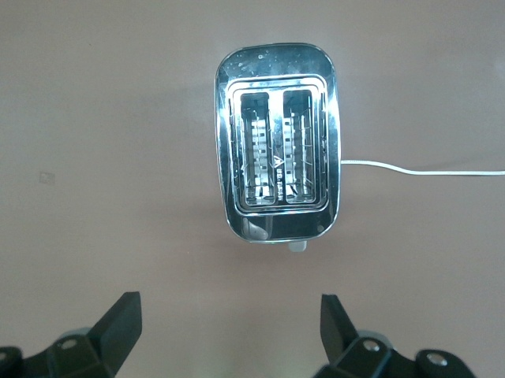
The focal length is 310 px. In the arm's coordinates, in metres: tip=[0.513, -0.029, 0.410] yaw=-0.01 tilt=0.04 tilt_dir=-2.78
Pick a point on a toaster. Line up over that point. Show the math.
Toaster: pixel (276, 142)
Going straight down, the gripper lands at: (250, 213)
Offset right in the image ≈ 0.034 m
Offset up in the image ≈ 0.090 m
Image right, in the arm's axes = (cos(yaw), sin(yaw)) = (cos(-0.01), sin(-0.01)) = (1.000, -0.010)
Image up, in the arm's axes = (-sin(yaw), cos(yaw)) = (0.010, 1.000)
Move = offset right × image right + offset up × image up = 0.034 × (1.000, -0.010) + 0.090 × (0.010, 1.000) = (0.035, 0.090) m
New position = tip + move = (0.513, -0.029) + (0.035, 0.090) = (0.548, 0.061) m
Length of the move = √(0.035² + 0.090²) = 0.097 m
Already lined up (within 0.02 m)? 0.097 ≥ 0.02, so no
